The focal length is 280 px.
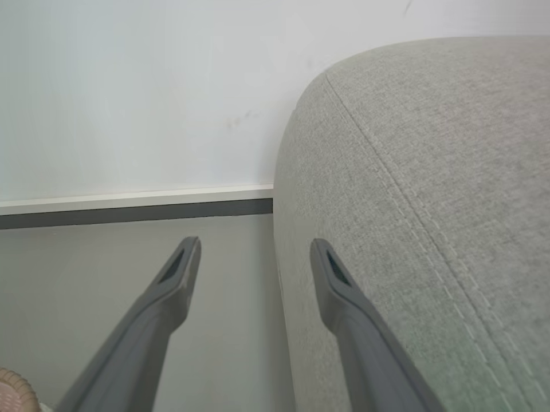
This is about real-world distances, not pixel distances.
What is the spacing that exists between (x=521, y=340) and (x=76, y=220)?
2.184ft

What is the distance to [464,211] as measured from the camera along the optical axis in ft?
0.374

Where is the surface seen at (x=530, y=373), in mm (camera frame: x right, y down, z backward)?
(73, 48, -75)

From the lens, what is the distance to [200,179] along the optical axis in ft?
1.721

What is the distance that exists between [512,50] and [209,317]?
1.459 ft

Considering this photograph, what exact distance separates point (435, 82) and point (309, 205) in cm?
10.8

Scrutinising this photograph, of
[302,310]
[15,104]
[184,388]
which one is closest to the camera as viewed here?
[302,310]

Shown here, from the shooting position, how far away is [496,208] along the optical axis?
0.110m

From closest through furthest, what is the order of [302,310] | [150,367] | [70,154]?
[150,367], [302,310], [70,154]

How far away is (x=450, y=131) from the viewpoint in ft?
0.477

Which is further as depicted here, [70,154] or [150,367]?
[70,154]

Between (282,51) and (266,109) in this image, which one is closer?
(282,51)

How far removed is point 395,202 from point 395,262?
0.030 m

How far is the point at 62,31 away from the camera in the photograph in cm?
34.4

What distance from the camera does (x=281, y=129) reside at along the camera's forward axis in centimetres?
47.6

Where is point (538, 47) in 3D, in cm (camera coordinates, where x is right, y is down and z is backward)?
(19.1, -11.6, -20.7)

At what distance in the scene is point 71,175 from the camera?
0.486 metres

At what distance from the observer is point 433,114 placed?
15.9 centimetres

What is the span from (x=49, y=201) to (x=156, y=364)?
606mm

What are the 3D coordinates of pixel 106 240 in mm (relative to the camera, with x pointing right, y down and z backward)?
(-328, 66, -513)

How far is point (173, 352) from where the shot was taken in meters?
0.370

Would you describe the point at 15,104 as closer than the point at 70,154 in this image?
Yes
